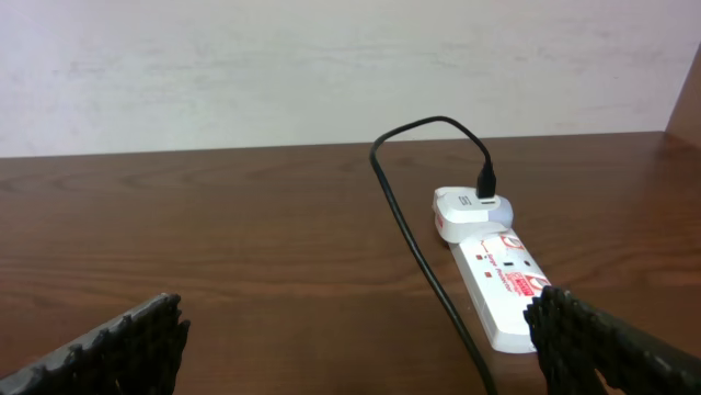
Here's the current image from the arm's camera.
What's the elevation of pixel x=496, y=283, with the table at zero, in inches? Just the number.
0.9
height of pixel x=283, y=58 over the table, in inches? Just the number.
5.6
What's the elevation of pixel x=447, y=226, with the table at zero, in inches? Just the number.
1.3
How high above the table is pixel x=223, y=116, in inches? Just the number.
2.2
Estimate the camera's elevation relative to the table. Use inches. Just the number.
9.5
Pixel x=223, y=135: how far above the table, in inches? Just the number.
0.9
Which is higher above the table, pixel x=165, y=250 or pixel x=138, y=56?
pixel x=138, y=56
